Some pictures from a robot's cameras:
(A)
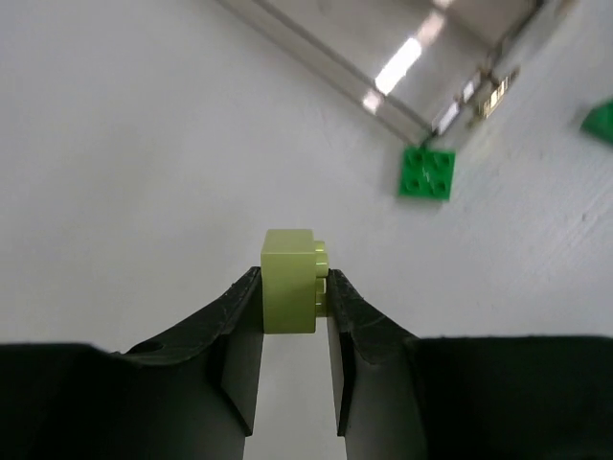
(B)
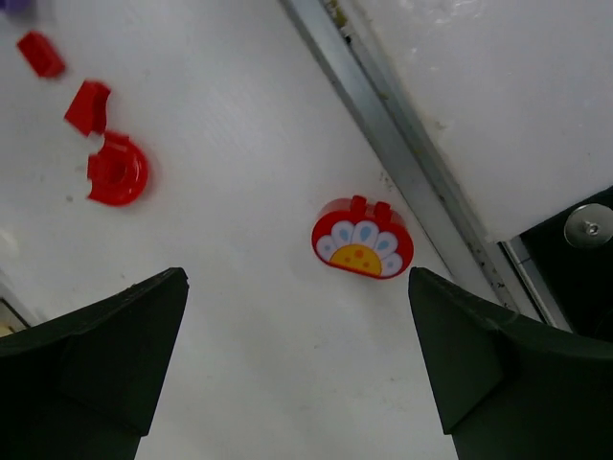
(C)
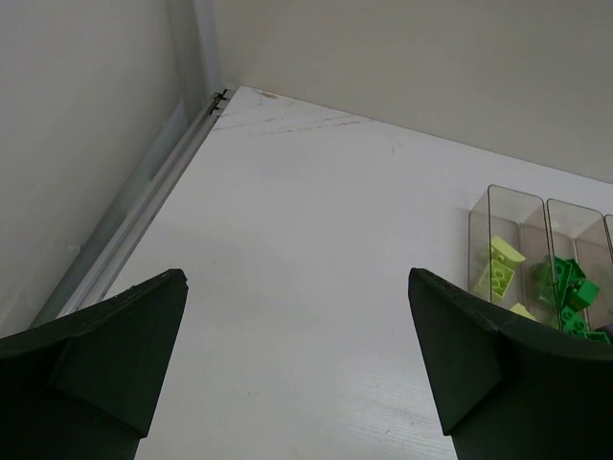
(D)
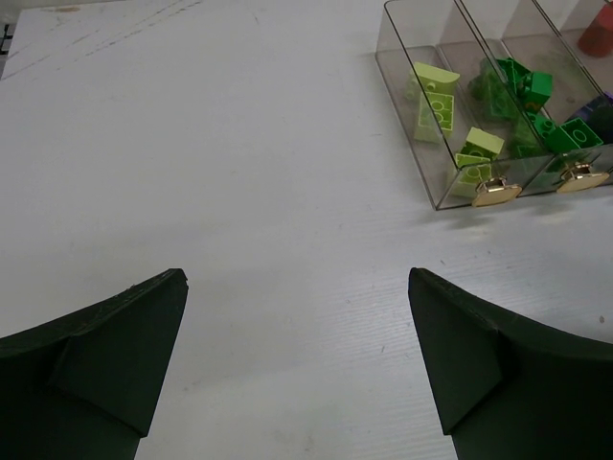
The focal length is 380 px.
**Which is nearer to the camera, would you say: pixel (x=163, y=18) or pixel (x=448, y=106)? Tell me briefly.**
Pixel (x=448, y=106) sits closer.

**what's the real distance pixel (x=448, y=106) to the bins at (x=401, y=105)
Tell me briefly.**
Best guess: 0.047 m.

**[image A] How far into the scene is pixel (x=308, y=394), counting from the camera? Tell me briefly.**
About 0.273 m.

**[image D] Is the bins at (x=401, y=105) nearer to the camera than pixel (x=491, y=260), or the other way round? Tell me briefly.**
Pixel (x=491, y=260) is in front.

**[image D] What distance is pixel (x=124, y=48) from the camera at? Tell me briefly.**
0.440 m, roughly.

